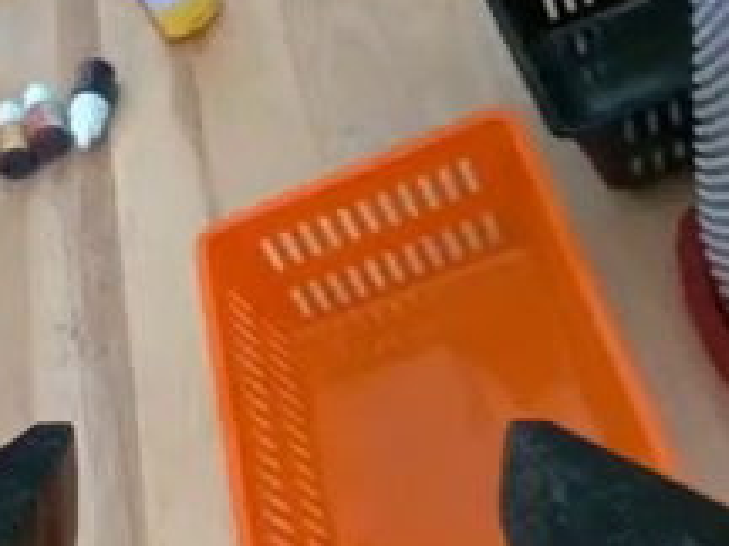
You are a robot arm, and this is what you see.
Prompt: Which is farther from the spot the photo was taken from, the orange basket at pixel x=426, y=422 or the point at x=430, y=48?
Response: point at x=430, y=48

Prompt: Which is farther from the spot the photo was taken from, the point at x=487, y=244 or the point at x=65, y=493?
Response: point at x=487, y=244

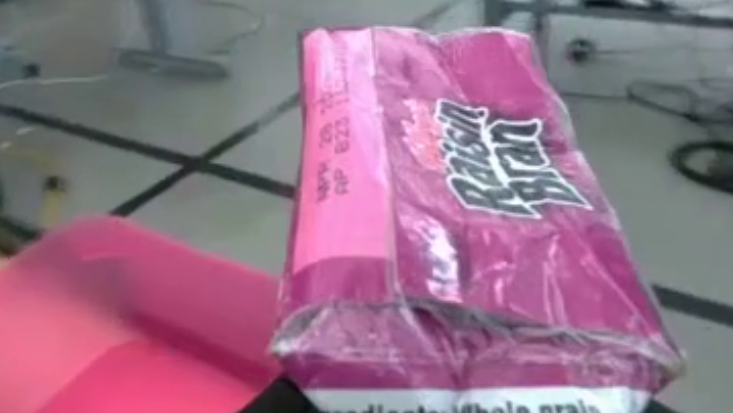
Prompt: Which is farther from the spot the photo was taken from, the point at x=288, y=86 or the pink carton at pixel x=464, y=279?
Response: point at x=288, y=86

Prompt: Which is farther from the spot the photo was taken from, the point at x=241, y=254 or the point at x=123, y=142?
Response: point at x=123, y=142

